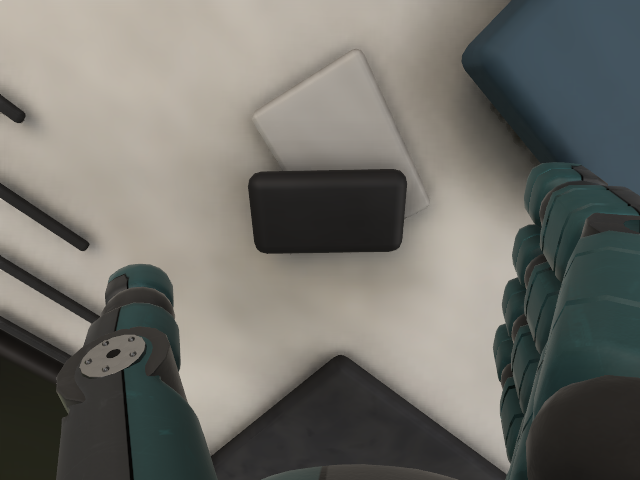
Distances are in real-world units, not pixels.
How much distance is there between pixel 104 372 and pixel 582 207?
0.476 feet

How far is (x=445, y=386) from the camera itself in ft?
0.961

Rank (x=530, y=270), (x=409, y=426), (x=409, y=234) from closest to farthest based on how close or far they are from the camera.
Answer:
(x=530, y=270), (x=409, y=234), (x=409, y=426)

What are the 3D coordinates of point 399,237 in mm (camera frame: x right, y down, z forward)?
(46, -1, 204)

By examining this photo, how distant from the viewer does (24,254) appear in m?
0.242

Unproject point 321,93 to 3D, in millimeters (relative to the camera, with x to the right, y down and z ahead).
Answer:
(1, -78, 187)

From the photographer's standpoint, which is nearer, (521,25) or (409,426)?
(521,25)

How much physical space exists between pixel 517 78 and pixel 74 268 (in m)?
0.289

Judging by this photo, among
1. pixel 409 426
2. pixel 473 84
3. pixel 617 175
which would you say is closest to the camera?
pixel 617 175

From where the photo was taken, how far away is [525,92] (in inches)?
5.89

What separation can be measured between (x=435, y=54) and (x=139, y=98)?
6.57 inches

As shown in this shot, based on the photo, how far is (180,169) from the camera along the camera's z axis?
0.217 m

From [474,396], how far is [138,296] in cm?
27.9

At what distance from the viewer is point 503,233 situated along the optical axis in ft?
0.767

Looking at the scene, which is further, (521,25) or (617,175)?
(617,175)

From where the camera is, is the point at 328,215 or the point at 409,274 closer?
the point at 328,215

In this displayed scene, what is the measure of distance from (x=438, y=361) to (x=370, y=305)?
0.079 meters

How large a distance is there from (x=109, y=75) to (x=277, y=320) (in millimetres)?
188

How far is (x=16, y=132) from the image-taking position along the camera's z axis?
20.8cm

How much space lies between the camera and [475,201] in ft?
0.736

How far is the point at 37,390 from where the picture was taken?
10.73 inches

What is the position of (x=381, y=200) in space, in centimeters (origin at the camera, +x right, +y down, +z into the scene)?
(3.4, -2.2, 19.3)

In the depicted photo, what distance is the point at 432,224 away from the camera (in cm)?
23.1
